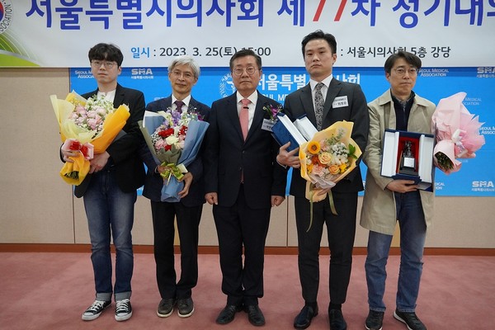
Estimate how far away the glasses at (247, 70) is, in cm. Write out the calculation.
Endpoints: (232, 72), (255, 71)
Physical span: about 14.8 cm
Span in the image = sqrt((255 - 232)^2 + (72 - 71)^2) = 23 px
Focal length: about 370 px
Depth = focal length * physical span / span in the image = 370 * 14.8 / 23 = 238.1 cm
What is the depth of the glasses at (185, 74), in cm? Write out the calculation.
Endpoints: (170, 73), (194, 75)
Physical span: about 15.9 cm
Span in the image = sqrt((194 - 170)^2 + (75 - 73)^2) = 24 px
Depth = focal length * physical span / span in the image = 370 * 15.9 / 24 = 245.1 cm
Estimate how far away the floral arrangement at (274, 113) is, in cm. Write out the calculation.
Endpoints: (263, 109), (283, 109)
Physical span: about 12.1 cm
Span in the image = 283 - 263 = 20 px
Depth = focal length * physical span / span in the image = 370 * 12.1 / 20 = 223.8 cm
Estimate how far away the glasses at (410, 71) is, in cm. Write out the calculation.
Endpoints: (394, 72), (418, 71)
Physical span: about 14.3 cm
Span in the image = sqrt((418 - 394)^2 + (72 - 71)^2) = 24 px
Depth = focal length * physical span / span in the image = 370 * 14.3 / 24 = 220.5 cm
